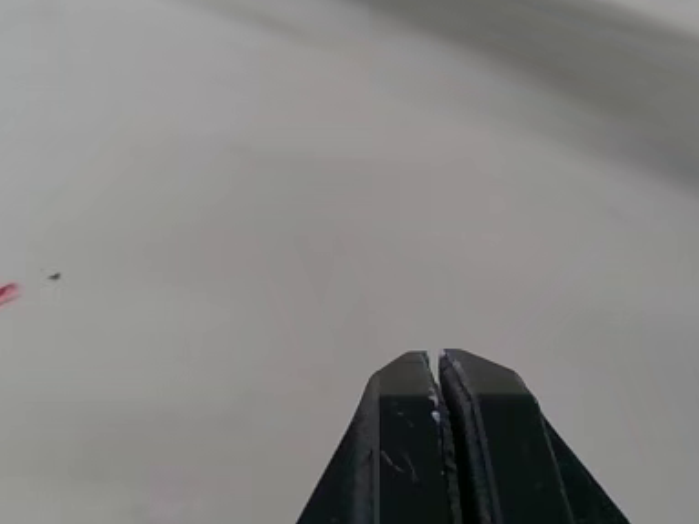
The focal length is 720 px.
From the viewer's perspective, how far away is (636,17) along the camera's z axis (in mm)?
298

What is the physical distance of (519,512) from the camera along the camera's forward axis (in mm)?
60

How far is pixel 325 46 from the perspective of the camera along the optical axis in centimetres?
25.5

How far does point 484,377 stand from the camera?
7.8 cm

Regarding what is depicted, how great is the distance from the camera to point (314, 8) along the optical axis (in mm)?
275

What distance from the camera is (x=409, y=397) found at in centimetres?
7.5
